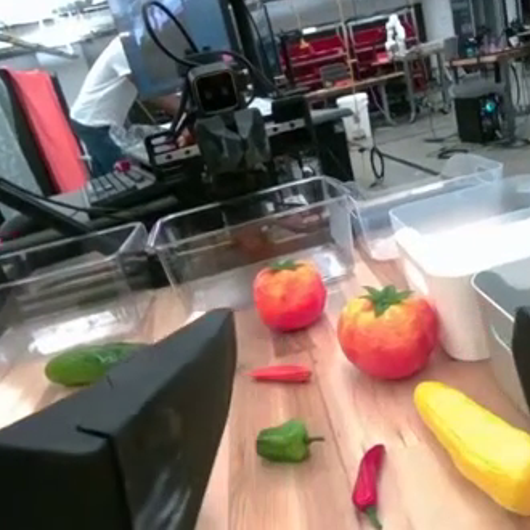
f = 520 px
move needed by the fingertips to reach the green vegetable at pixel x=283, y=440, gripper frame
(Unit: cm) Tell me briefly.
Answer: 4.0 centimetres to the left, 18.5 centimetres down and 17.9 centimetres forward, relative to the hand.
